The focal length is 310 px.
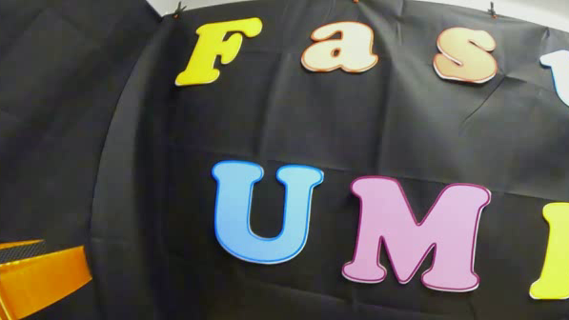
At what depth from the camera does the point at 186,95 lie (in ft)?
3.448

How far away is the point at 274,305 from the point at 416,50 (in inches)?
40.81

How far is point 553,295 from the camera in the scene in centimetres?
52.8

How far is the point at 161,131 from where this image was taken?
1035 millimetres

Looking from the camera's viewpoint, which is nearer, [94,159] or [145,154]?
[94,159]

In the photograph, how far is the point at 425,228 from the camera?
71.6 centimetres

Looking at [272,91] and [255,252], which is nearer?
[255,252]

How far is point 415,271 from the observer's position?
2.295 ft

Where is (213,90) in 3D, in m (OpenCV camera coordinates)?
(-0.255, -0.280, 1.031)

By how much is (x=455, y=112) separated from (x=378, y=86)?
0.250 meters

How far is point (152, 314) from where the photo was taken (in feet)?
2.944

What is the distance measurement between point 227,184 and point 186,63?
0.554 metres

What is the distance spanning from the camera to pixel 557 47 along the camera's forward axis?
0.756 m

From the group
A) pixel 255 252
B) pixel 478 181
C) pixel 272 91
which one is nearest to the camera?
pixel 478 181

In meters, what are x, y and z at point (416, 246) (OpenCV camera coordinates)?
(0.342, 0.254, 0.712)

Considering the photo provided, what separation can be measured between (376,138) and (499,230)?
459 mm

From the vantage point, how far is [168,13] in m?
1.230

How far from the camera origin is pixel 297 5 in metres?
1.060

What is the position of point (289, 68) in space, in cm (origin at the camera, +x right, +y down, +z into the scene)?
(0.3, -35.0, 98.7)

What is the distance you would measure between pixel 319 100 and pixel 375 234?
48.3 cm

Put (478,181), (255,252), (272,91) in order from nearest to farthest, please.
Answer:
(478,181) < (255,252) < (272,91)

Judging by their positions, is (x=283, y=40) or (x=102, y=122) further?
(x=283, y=40)

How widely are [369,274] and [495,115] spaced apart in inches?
25.82
